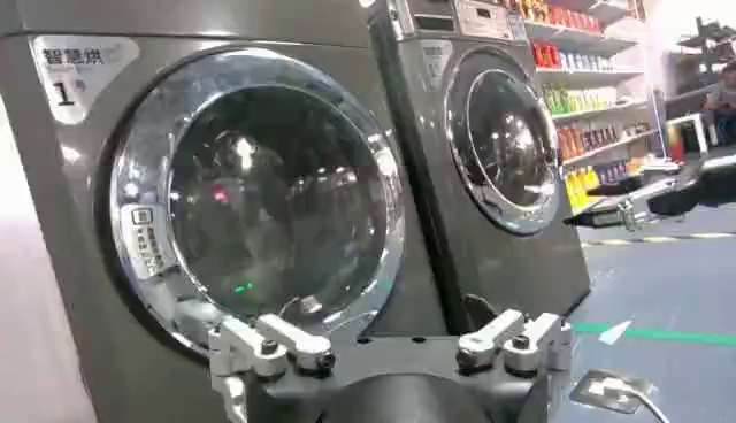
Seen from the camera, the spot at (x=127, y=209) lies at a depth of 21in.
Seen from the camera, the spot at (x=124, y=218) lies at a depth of 21in.
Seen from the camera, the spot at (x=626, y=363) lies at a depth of 34in.
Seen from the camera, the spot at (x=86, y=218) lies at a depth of 20in.
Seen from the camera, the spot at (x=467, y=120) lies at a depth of 40in.
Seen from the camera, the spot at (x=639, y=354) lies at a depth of 35in.
